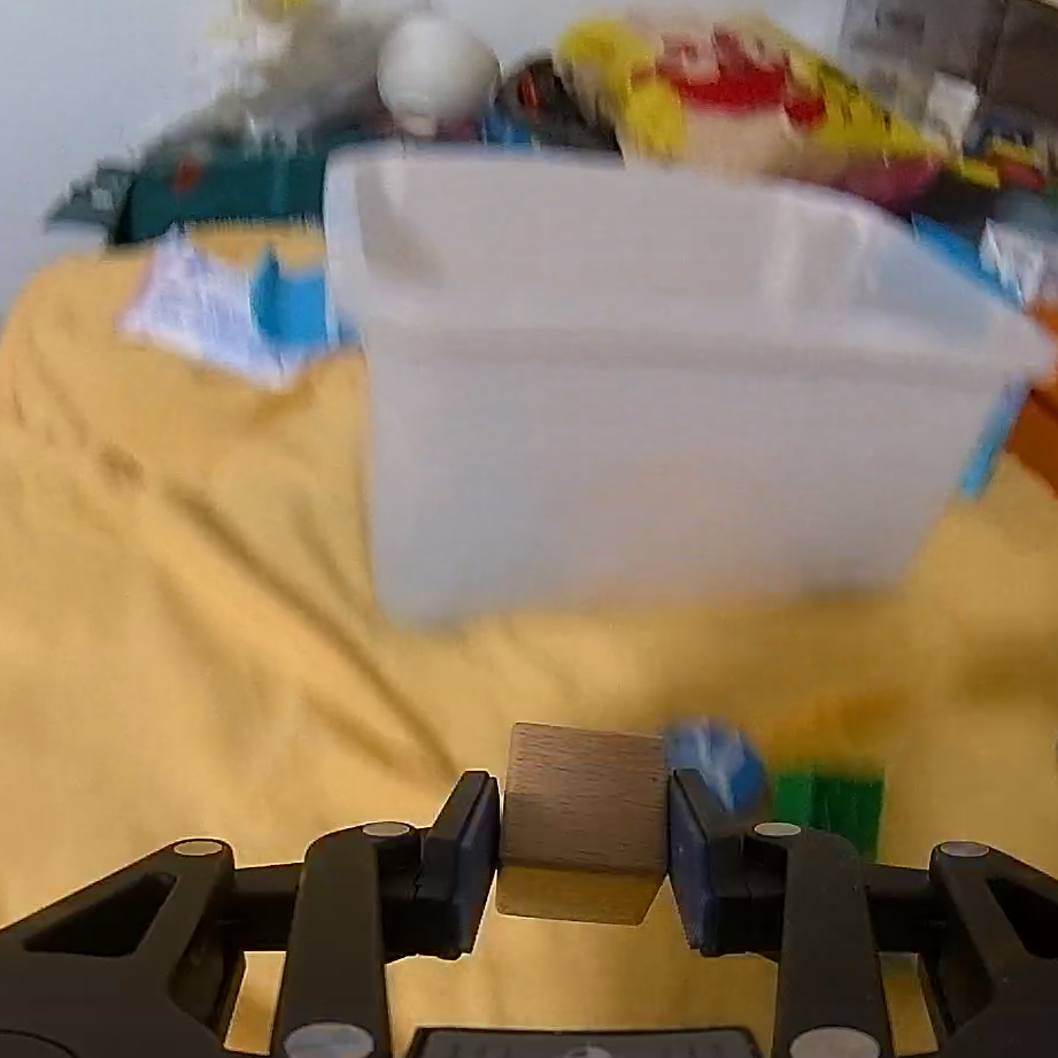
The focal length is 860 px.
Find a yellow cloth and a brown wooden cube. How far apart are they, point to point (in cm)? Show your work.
Yellow cloth: pixel (121, 646), depth ~ 27.4 cm
Brown wooden cube: pixel (580, 801), depth ~ 14.2 cm
Gap in the image plane ~ 16.4 cm
Depth gap = 27.4 - 14.2 = 13.2 cm
Total distance = sqrt(gap in the image plane**2 + depth gap**2) = sqrt(16.4**2 + 13.2**2) = 21.1 cm
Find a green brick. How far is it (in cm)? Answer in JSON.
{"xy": [827, 795], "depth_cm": 25.6}
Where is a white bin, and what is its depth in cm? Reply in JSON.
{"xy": [661, 427], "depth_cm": 27.4}
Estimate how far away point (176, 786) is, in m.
0.243
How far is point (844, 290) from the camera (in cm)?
41.6
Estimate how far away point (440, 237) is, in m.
0.365
